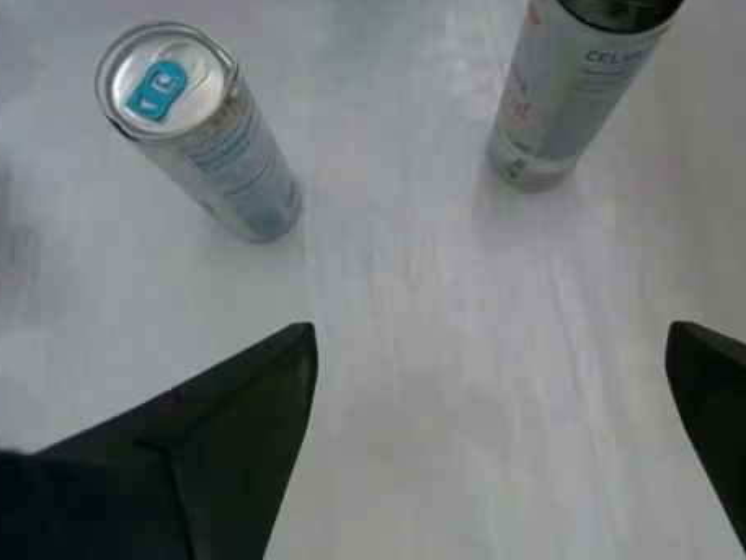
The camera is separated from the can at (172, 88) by 20 centimetres.
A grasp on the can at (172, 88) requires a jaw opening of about 5 centimetres.
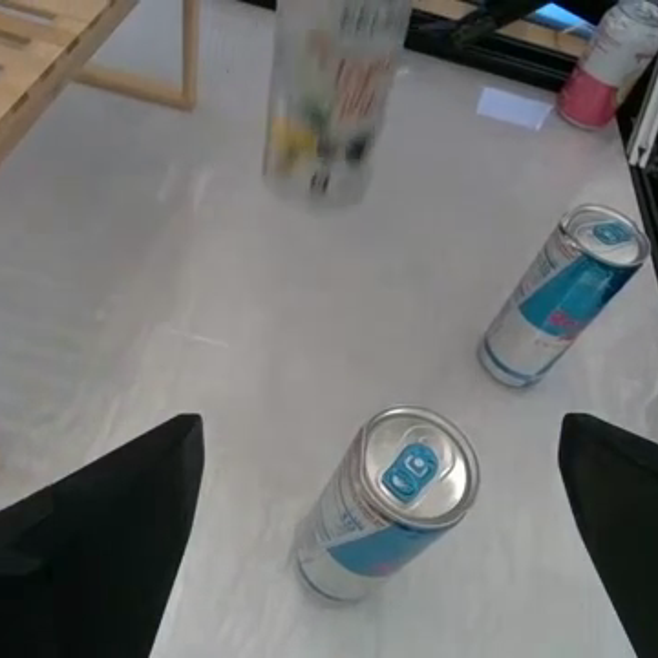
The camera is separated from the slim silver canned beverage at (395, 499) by 22 centimetres.
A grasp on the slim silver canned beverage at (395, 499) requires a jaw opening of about 5 centimetres.
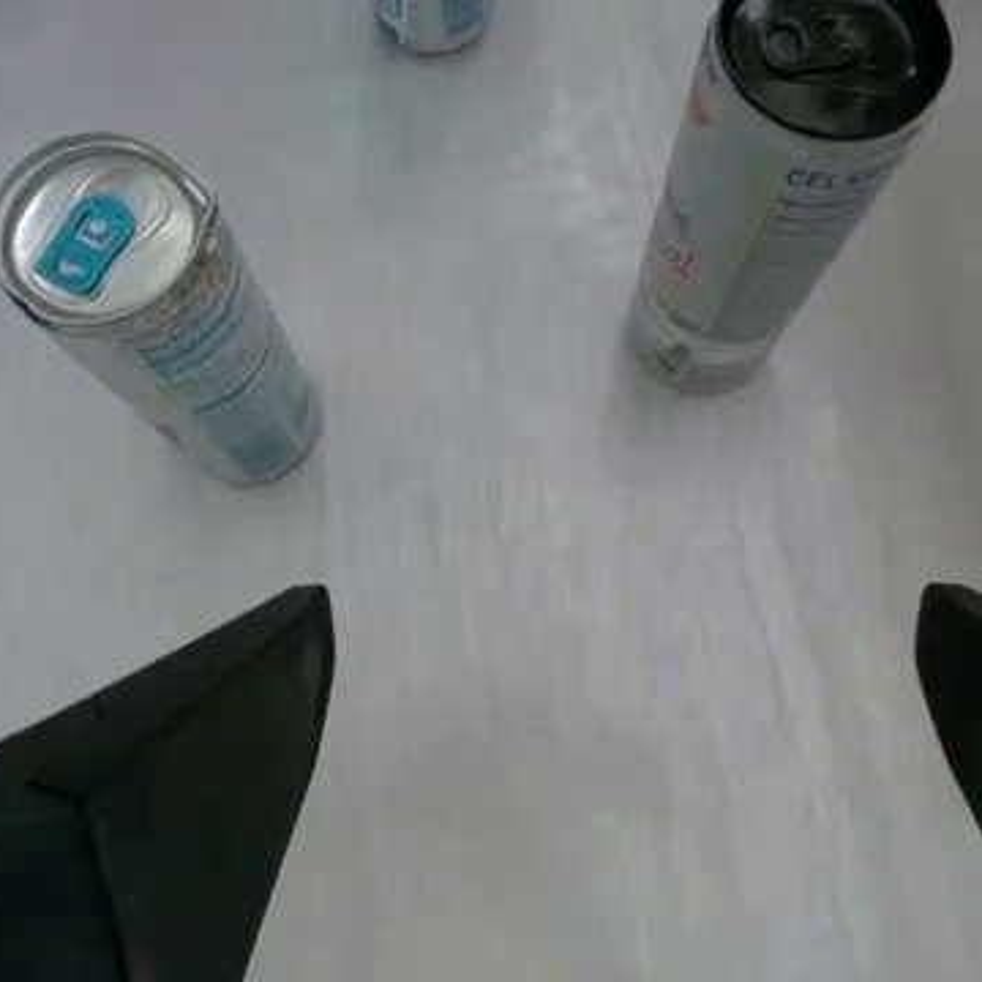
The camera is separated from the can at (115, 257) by 21 centimetres.
